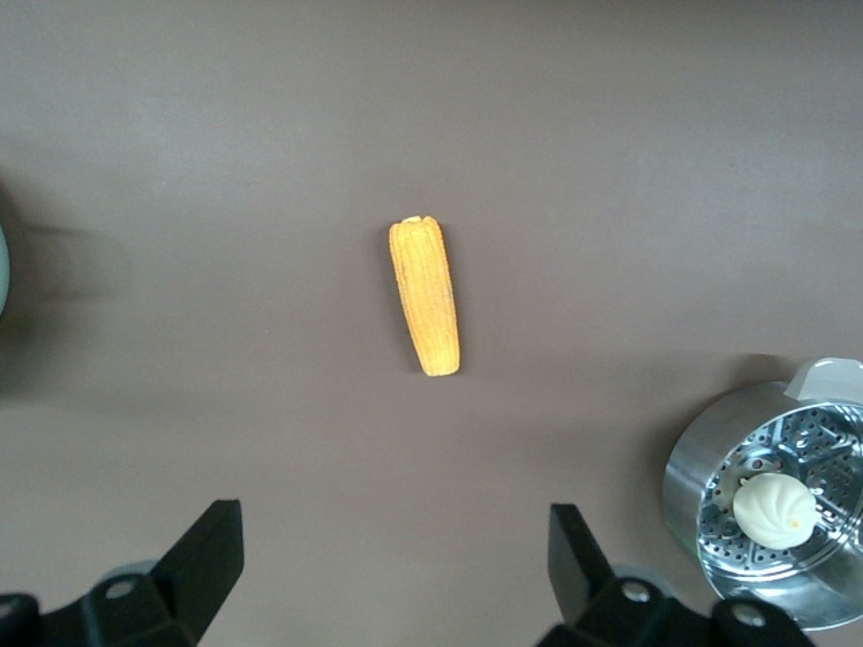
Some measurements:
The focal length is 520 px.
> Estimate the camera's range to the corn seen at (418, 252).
47.7 cm
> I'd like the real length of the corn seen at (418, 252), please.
15.4 cm
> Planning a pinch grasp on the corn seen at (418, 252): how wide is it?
4.8 cm
